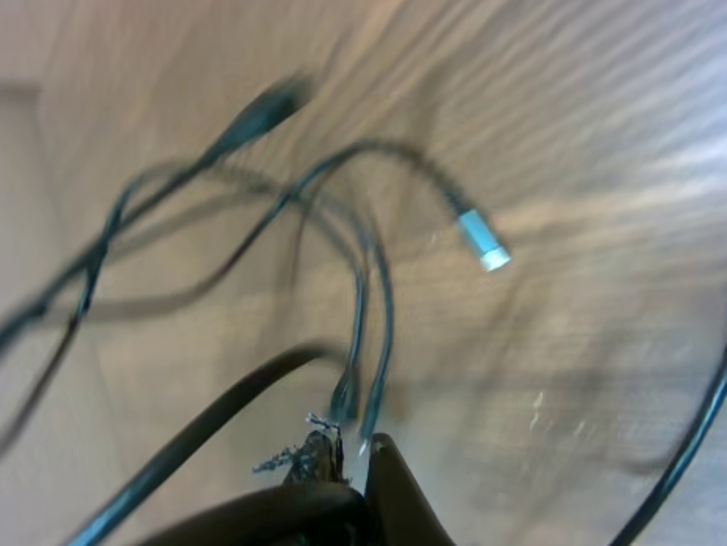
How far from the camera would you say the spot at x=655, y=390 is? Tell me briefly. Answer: Somewhere near 189 millimeters.
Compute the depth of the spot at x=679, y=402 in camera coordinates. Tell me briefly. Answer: Depth: 184 millimeters.
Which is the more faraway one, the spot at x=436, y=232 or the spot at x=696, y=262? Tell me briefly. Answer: The spot at x=436, y=232 is further.
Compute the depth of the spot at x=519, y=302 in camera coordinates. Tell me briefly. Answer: Roughly 224 millimeters.
